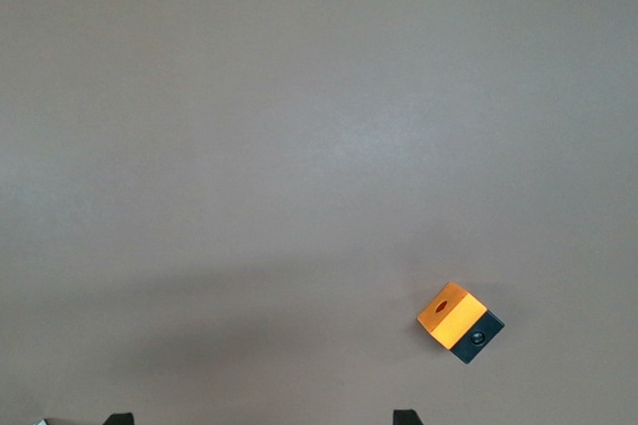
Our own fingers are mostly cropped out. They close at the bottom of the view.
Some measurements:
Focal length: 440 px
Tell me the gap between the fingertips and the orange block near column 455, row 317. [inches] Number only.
17.5
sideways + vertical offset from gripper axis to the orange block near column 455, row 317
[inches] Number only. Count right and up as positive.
[8.6, -2.3]
